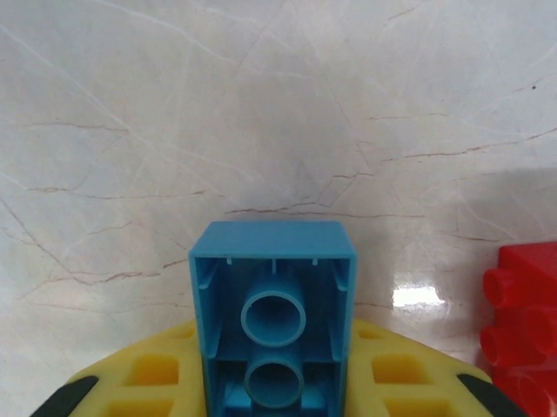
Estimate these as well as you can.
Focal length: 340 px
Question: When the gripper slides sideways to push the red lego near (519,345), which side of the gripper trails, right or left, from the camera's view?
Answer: left

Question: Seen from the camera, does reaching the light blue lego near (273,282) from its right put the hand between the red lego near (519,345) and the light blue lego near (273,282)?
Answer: yes

